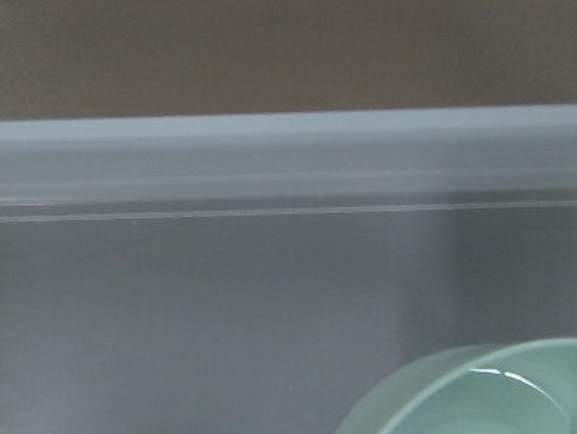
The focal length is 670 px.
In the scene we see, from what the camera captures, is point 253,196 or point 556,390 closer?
point 556,390

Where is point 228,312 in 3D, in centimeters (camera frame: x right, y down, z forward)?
(-2.2, 3.6, 24.7)

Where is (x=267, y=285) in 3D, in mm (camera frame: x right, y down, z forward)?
(-8, 25, 248)

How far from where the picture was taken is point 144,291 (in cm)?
24.7

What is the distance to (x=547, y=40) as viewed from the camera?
0.256 m

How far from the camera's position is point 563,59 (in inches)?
10.06

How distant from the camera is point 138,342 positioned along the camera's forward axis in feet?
0.808

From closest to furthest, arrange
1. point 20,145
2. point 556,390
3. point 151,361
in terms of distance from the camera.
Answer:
point 20,145, point 556,390, point 151,361

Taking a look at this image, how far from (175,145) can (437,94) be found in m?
0.128

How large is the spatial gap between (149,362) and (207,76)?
109mm

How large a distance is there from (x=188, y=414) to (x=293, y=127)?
133 mm

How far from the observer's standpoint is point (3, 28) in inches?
9.93

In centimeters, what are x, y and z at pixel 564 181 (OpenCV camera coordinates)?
(10.2, -1.3, 25.2)

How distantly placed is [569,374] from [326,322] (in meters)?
0.083

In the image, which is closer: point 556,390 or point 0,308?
point 556,390

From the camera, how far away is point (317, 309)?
0.247 metres

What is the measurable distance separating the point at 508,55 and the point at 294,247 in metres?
0.108

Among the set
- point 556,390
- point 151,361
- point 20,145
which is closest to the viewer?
point 20,145

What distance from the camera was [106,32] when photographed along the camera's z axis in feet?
0.830

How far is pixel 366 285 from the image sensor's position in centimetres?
24.8

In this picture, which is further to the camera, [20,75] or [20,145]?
[20,75]

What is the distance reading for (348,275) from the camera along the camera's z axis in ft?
0.814

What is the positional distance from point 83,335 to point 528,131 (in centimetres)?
17.1
